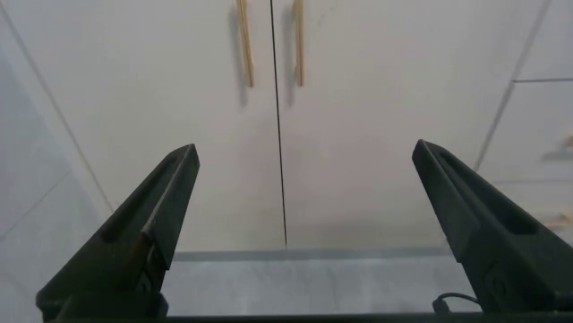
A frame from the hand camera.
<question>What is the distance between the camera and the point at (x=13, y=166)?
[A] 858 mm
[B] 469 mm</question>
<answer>[B]</answer>
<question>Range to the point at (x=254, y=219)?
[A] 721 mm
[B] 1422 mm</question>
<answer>[A]</answer>
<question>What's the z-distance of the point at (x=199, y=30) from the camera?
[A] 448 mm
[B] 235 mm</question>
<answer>[A]</answer>
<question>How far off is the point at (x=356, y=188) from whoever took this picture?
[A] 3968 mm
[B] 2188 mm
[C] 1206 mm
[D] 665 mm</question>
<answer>[D]</answer>
